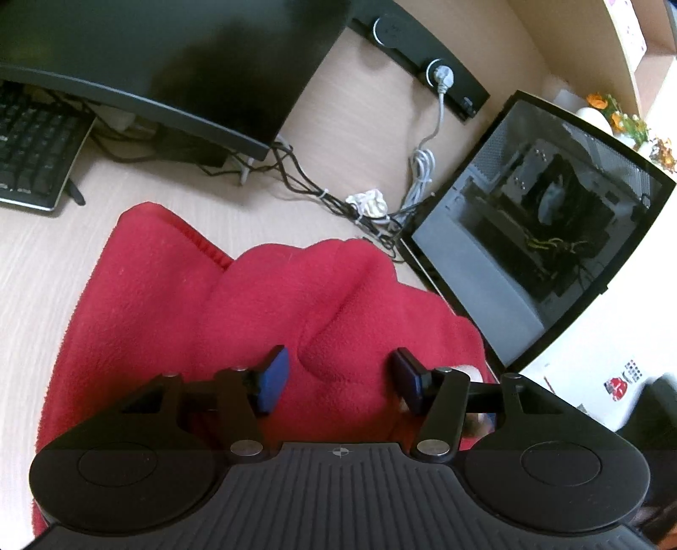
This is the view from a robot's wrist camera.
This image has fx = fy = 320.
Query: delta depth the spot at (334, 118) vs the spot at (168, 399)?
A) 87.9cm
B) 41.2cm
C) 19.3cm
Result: B
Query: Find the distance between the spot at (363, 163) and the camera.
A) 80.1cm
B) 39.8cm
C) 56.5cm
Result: C
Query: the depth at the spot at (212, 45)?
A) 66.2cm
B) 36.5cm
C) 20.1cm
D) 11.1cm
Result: C
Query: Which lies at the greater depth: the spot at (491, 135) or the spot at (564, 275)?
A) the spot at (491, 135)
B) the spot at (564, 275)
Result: A
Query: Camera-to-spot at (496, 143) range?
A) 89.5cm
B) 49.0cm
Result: B
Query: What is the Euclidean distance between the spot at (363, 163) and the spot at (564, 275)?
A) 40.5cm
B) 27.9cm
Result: A
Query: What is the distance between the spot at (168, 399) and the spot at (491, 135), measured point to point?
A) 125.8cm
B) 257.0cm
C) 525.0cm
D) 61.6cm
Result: D
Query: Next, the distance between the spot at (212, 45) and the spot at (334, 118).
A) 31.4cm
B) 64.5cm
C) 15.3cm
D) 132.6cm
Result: A
